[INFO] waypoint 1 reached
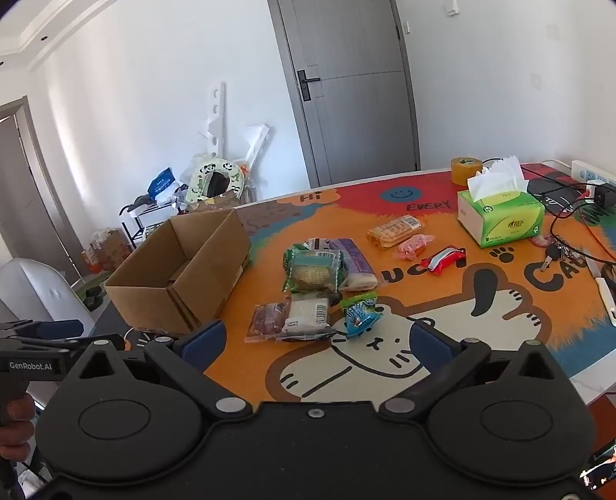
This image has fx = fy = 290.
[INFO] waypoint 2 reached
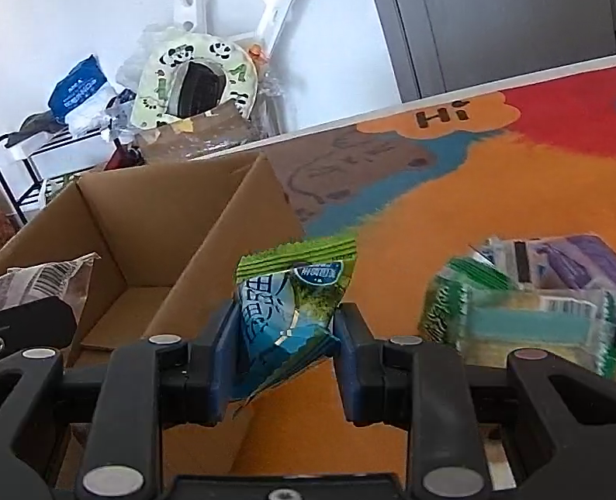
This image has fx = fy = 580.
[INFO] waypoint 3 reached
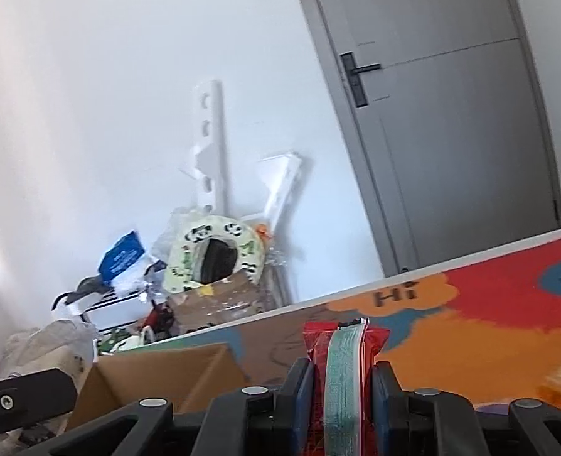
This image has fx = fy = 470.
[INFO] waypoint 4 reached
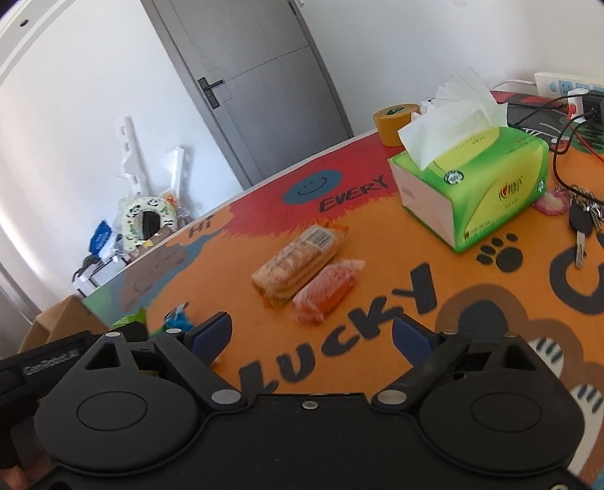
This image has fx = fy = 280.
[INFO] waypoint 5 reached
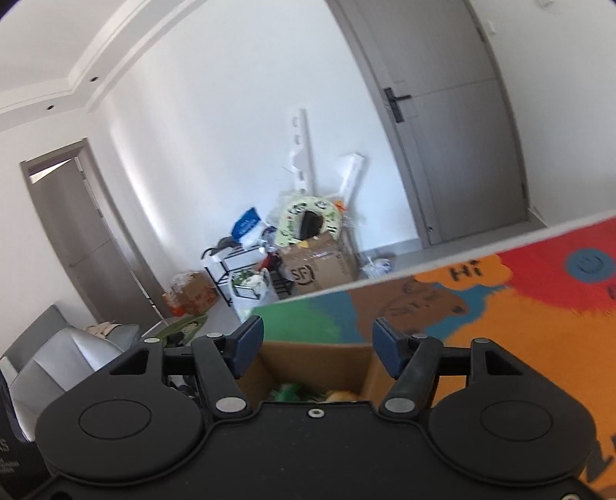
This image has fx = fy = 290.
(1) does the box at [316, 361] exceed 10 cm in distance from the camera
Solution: Yes.
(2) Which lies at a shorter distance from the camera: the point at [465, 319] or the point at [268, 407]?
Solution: The point at [268, 407].
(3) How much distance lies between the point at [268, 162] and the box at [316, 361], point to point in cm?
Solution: 181.0 cm.
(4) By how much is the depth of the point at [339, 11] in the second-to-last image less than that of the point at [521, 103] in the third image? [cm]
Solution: 77.5 cm.
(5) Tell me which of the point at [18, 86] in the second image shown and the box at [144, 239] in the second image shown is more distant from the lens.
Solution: The point at [18, 86] in the second image shown.
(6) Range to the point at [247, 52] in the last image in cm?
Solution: 154.5 cm.
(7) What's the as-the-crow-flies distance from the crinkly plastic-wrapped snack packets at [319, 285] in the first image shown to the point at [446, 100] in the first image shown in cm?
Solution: 147.3 cm.
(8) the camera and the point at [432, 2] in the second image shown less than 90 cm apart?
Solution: No.
